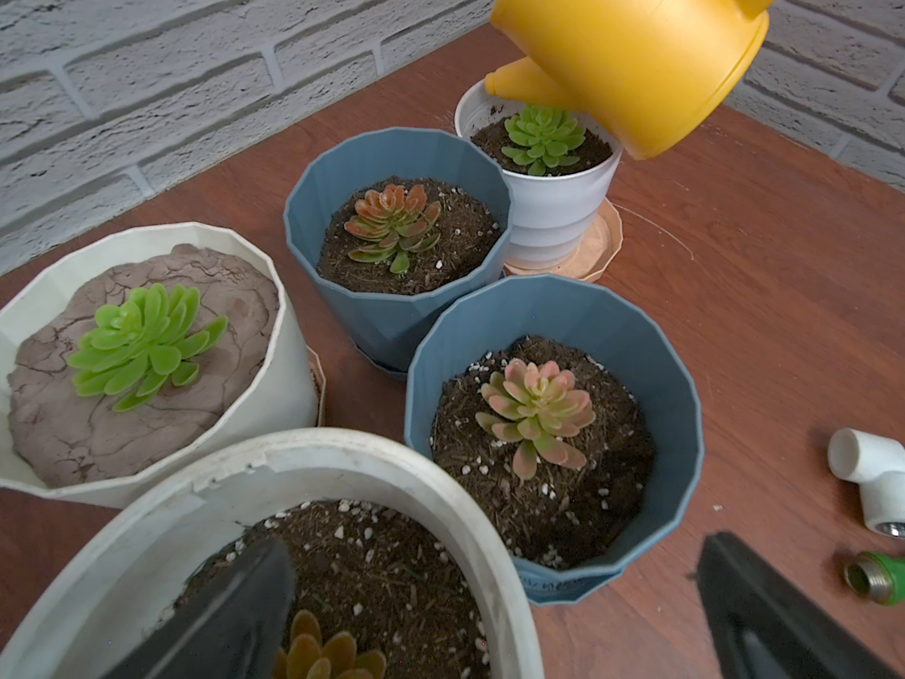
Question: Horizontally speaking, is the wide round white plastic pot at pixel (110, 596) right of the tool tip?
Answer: No

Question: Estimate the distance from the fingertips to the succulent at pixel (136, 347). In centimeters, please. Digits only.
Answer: 20.8

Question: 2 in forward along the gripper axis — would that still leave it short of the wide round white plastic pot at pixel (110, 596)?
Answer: No

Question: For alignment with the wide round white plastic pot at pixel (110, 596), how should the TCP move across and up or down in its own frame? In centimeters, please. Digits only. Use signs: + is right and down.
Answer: -13.6, 6.6

